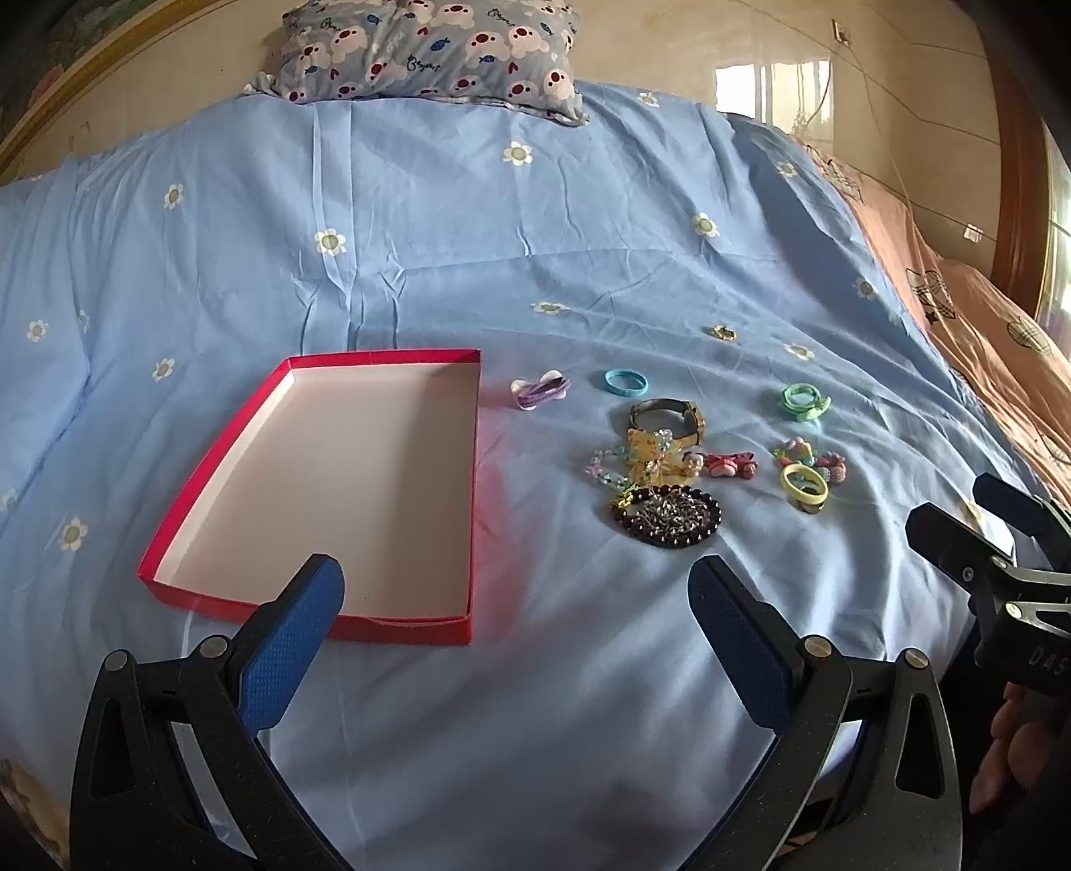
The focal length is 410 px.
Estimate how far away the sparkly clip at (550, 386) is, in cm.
35.3
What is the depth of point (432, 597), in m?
0.205
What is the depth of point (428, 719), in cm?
14.9
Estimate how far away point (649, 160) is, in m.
0.549
